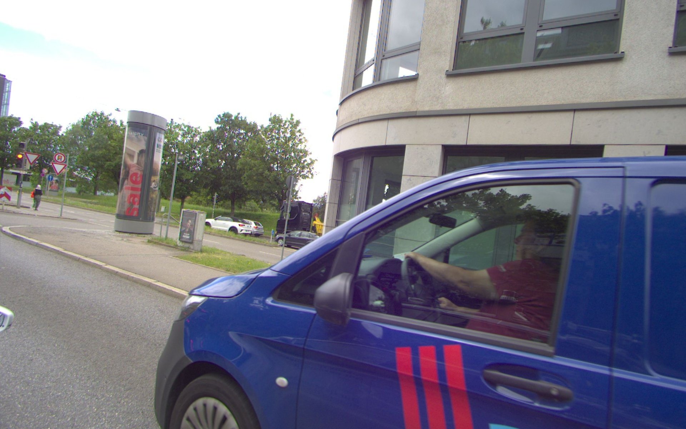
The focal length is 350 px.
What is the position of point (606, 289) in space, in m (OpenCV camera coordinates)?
(1.00, 0.24, 1.34)

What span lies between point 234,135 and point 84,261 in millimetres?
41061

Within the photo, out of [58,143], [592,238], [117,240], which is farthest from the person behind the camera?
[58,143]

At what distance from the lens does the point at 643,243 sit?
1100 mm

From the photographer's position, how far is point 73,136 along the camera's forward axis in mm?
53366

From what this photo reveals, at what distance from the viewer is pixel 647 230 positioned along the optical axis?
3.54 ft

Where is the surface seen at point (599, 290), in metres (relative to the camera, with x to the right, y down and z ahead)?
(0.98, 0.25, 1.35)

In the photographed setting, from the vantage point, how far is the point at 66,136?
160 ft

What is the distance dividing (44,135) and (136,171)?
1826 inches

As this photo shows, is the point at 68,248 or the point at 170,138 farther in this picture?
the point at 170,138

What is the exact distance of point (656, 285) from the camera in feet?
3.39

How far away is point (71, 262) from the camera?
24.2 feet

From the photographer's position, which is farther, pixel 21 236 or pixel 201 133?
pixel 201 133

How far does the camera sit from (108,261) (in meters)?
7.37

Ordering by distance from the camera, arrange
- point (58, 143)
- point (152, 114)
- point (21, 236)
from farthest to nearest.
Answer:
1. point (58, 143)
2. point (152, 114)
3. point (21, 236)

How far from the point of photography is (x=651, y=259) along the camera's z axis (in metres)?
1.10

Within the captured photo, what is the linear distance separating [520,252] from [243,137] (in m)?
43.2

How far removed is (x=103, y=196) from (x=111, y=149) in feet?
59.4

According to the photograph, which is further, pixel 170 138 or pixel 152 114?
pixel 170 138

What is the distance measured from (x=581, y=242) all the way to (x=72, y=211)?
1300 inches

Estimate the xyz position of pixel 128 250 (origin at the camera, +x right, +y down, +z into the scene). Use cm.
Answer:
(-571, 67, 930)

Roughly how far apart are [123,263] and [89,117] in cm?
6335

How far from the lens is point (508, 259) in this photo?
4.20ft
